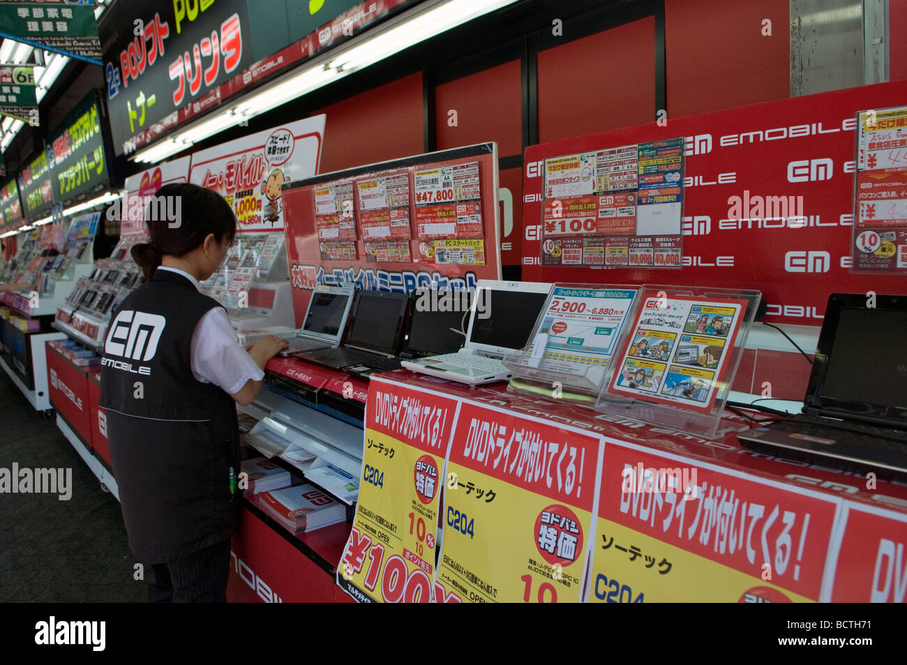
more distant of the woman shop clerk located at x=181, y=402 / the advertising poster located at x=703, y=534 ... the woman shop clerk
sensor-to-laptop computer located at x=490, y=332 distance ... 1.49 m
the black laptop located at x=369, y=334 vs the shirt sleeve located at x=220, y=354 farther ... the black laptop
